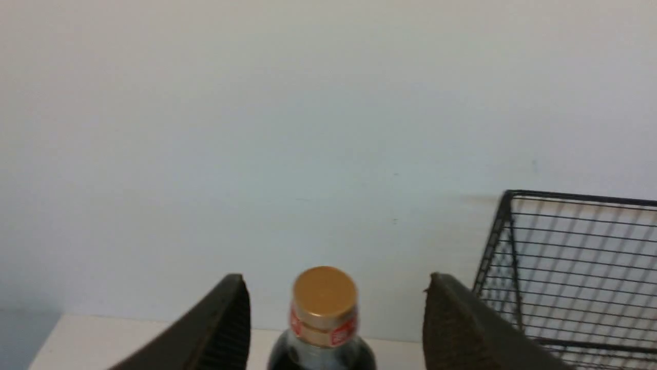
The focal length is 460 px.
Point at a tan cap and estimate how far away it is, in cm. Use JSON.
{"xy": [325, 296], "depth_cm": 21.7}
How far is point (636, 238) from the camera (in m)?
0.388
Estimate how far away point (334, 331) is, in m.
0.214
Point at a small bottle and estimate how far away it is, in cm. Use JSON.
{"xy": [320, 345], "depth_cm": 21.8}
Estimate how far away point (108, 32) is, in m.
0.314
